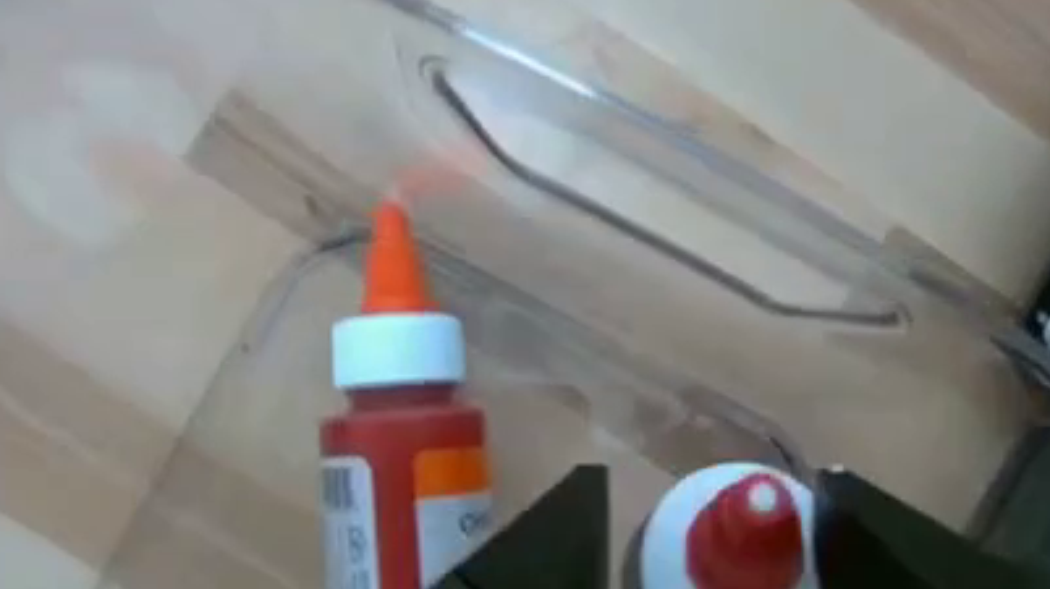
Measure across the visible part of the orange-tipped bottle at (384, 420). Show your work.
Physical size ≈ 3.2 cm
Edge pixels: (322, 424), (481, 416)
Apparent size = √((481 − 322)² + (424 − 416)²) = 159 px
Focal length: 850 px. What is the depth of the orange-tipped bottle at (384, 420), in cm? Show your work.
Depth = focal length × physical size ÷ apparent size = 850 × 3.2 ÷ 159 = 17.1 cm
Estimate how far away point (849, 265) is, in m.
0.22
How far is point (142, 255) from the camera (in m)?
0.20
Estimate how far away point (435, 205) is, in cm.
21.0
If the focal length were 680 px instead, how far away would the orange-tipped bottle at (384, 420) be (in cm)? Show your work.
Depth = focal length × physical size ÷ apparent size = 680 × 3.2 ÷ 159 = 13.7 cm
